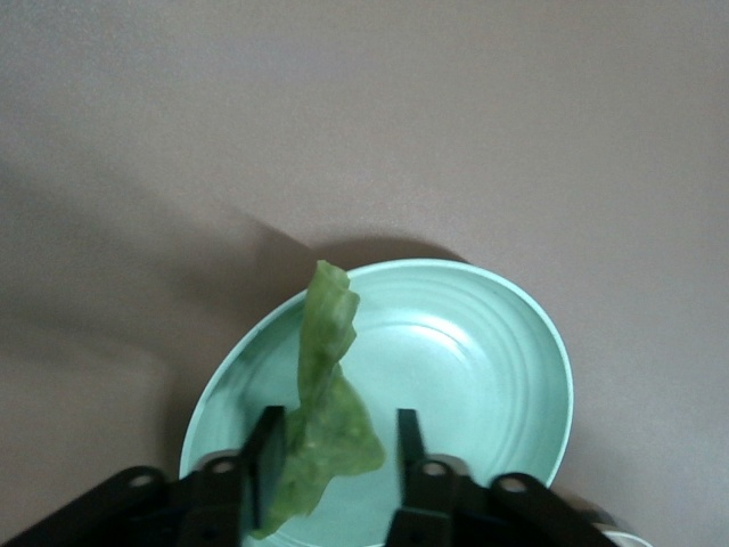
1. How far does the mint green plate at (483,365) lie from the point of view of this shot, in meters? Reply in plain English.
The mint green plate at (483,365) is at a depth of 0.224 meters.
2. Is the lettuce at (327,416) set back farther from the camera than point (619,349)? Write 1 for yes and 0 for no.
0
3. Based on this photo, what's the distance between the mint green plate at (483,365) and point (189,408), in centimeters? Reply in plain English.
The direct distance between the mint green plate at (483,365) and point (189,408) works out to 14.1 centimeters.
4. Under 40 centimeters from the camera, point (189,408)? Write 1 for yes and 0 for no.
1
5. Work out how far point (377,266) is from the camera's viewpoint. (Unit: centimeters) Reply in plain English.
From where the picture was taken, point (377,266) is about 17.7 centimeters away.
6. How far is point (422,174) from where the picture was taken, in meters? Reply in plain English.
Relative to the camera, point (422,174) sits at a depth of 0.199 meters.
